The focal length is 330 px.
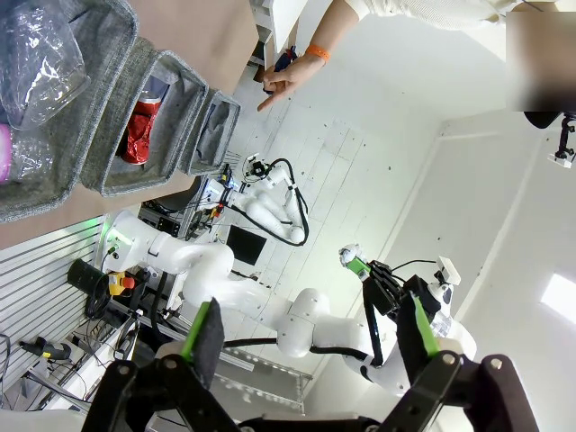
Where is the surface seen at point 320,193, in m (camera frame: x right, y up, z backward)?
(0.348, 0.320, -3.864)

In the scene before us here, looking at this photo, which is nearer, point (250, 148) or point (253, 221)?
point (253, 221)

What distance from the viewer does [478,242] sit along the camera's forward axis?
88.97 inches

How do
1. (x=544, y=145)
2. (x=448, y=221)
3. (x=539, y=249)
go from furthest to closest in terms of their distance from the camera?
(x=448, y=221), (x=544, y=145), (x=539, y=249)

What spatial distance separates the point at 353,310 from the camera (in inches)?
159.54

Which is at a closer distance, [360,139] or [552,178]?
[552,178]

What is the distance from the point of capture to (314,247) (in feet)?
12.923

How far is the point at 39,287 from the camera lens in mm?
596

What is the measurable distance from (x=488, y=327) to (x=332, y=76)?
3161 mm

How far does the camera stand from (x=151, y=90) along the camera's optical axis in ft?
1.725

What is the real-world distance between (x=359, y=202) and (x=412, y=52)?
1905 mm

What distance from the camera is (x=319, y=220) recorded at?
3.903m

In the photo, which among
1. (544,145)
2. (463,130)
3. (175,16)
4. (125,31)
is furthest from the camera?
(463,130)

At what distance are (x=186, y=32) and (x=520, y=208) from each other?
2.300m

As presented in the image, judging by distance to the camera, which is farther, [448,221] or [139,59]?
[448,221]

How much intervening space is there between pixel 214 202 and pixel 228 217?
39.88 inches

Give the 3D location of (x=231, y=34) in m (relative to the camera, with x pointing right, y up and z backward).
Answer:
(-0.160, 0.497, -0.766)

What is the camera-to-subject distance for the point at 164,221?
2.024 metres

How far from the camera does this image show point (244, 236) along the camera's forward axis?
9.623 ft

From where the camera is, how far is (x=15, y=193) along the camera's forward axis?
10.02 inches

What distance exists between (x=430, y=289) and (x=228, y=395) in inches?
118.85

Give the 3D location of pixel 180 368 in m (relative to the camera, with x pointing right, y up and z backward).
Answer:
(-0.037, -0.049, -0.097)

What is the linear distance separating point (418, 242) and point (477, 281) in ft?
3.888
